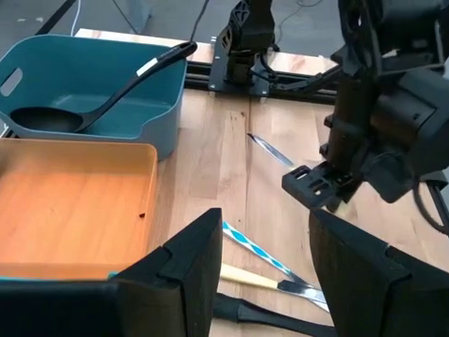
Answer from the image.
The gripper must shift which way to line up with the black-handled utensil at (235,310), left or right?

left

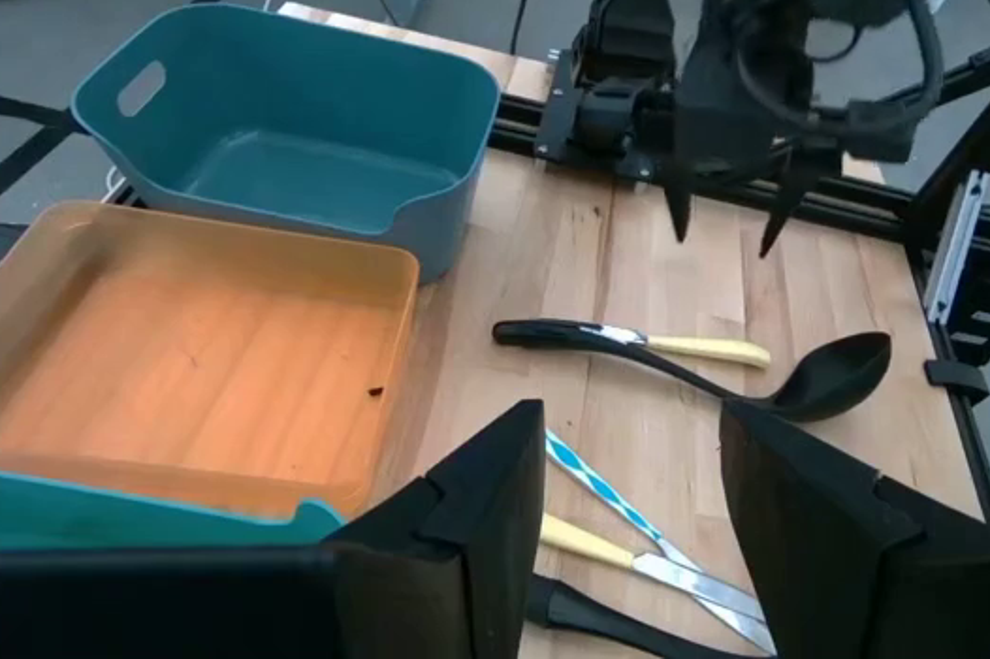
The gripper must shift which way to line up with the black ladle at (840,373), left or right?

right

